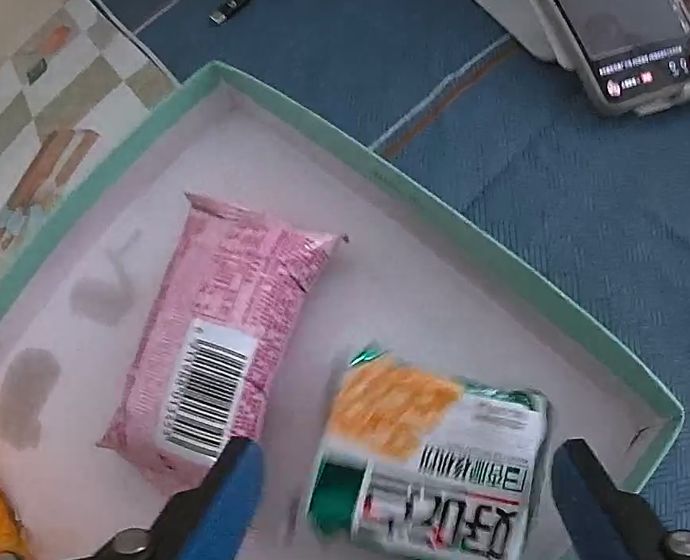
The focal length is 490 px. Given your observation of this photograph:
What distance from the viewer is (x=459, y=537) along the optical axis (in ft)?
0.37

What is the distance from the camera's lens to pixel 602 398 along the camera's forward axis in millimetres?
137

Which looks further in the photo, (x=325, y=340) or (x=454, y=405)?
(x=325, y=340)

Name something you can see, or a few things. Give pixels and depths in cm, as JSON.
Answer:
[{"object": "stand", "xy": [501, 2], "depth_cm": 21.9}, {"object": "pink pack", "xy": [228, 333], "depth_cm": 13.9}, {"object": "green-and-white pack", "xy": [434, 471], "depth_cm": 12.0}]

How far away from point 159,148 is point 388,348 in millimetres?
142

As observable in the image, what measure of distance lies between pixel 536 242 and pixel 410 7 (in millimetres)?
156

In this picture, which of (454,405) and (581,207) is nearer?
(454,405)

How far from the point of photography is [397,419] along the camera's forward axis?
126 millimetres

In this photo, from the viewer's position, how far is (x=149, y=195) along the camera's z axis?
0.22 meters

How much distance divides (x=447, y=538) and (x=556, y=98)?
0.18 m

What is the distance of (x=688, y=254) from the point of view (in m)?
0.15

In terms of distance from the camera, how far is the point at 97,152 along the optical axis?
0.807 feet

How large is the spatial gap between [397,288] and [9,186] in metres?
0.27

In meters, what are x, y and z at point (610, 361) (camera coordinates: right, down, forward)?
(0.078, 0.024, 0.127)

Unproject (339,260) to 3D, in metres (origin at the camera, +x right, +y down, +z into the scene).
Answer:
(-0.002, -0.007, 0.179)

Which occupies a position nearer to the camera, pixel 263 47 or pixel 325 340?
pixel 325 340

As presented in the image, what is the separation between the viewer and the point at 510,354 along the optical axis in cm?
15.1

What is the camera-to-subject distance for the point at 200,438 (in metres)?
0.13
